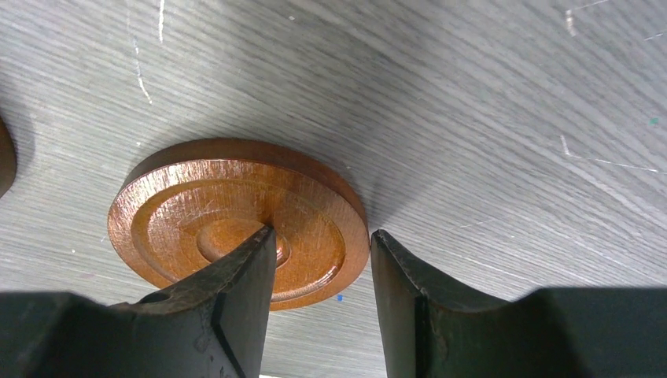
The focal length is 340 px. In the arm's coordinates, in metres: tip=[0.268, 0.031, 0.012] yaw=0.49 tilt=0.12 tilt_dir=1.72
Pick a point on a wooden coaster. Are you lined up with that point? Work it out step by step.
Wooden coaster: at (197, 205)
Spot straight below the gripper: (322, 234)
Gap right in the image ≈ -0.048 m
Gap up in the image ≈ 0.023 m
Image right, in the arm's axes = (cos(yaw), sin(yaw)) = (cos(0.49), sin(0.49)) = (0.882, 0.471)
Image up, in the arm's axes = (-sin(yaw), cos(yaw)) = (-0.471, 0.882)
Move = gap right × image right + gap up × image up = -0.048 × (0.882, 0.471) + 0.023 × (-0.471, 0.882) = (-0.053, -0.002) m
New position = tip + move = (0.268, 0.031) + (-0.053, -0.002) = (0.215, 0.029) m
Distance to move = √((-0.053)² + (-0.002)²) = 0.053 m
Lined up (within 0.02 m)? 0.053 ≥ 0.02, so no
